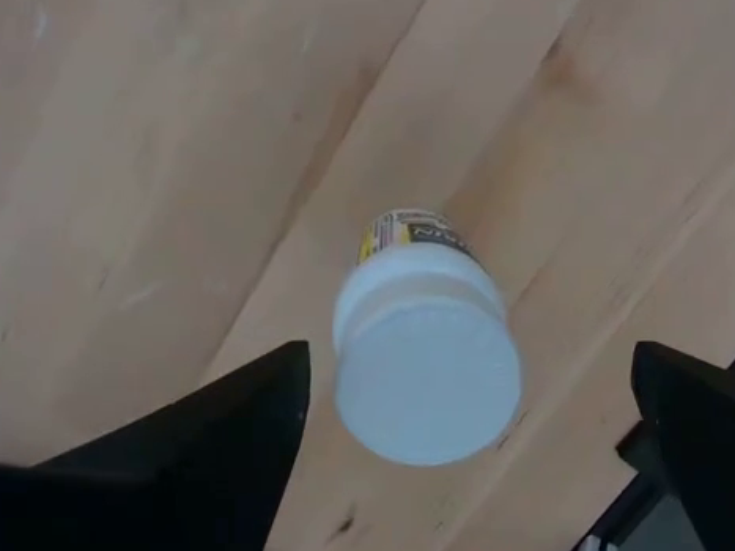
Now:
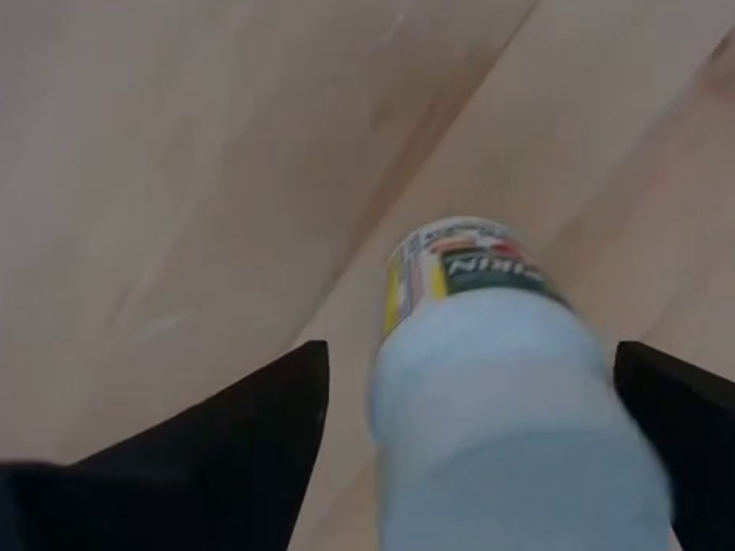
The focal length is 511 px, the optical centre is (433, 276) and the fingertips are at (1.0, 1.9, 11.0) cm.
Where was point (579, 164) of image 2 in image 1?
[460, 143]
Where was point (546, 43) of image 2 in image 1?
[423, 52]
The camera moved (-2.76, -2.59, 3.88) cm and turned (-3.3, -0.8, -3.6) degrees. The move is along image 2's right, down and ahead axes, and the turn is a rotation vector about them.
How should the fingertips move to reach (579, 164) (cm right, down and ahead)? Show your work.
In image 1: (460, 143)
Lens distortion: small
Without the rotation = (460, 143) rotated by (3.3, 0.8, 3.6) degrees = (477, 113)
Parallax in x = 477 - 579 = -102 px
Pixels from centre = 477 - 433 = 44 px
Depth = (focal length × move right - pixels from centre × move ahead) / parallax = (511 × (-2.76) - 44 × 3.88) / (-102) = (-1410.36 - 170.72) / (-102) = -1581.08 / (-102) = 15.5 cm
Right of the camera = (x - centre x) × depth / focal length = (579 - 433) × 15.5 / 511 = 4.4 cm
Down from the camera = (y - centre y) × depth / focal length = (164 - 276) × 15.5 / 511 = -3.4 cm
Offset = (right, down, depth) - fingertips = (4.4, -3.4, 15.5) - (1.0, 1.9, 11.0) = (3.4, -5.3, 4.5) cm
Would the fingertips close on that exact spot? no
